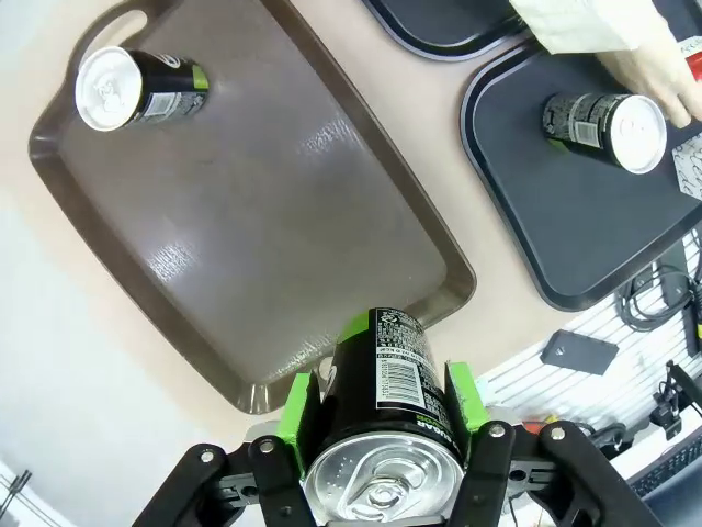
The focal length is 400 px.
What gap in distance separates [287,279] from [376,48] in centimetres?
21.9

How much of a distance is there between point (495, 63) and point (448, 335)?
0.265 m

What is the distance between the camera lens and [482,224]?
347 millimetres

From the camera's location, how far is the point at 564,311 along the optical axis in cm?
37.6

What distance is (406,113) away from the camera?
12.13 inches

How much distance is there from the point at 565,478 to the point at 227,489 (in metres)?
0.089

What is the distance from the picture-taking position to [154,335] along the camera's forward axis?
401mm

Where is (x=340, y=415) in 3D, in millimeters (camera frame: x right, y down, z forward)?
(-3, 43, 111)

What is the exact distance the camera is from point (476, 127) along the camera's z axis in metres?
0.310

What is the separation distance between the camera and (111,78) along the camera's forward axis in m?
0.186

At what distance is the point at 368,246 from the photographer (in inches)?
13.97

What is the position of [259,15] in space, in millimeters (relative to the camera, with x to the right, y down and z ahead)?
(-74, -205, 271)

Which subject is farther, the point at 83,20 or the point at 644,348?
the point at 644,348

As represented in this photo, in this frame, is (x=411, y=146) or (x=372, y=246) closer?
(x=411, y=146)

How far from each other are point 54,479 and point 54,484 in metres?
0.035

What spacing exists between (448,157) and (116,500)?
0.825 meters

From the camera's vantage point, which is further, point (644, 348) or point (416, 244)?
point (644, 348)

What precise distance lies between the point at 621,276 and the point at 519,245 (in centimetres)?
14.1

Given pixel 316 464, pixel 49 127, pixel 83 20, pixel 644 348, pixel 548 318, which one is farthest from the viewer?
pixel 644 348

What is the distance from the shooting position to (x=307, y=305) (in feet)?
1.248

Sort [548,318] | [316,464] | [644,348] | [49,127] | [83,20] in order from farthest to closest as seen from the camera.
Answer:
[644,348] → [548,318] → [49,127] → [83,20] → [316,464]

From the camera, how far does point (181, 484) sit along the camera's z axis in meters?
0.085

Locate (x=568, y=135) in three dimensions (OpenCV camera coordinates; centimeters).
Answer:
(16.8, -10.3, 26.3)
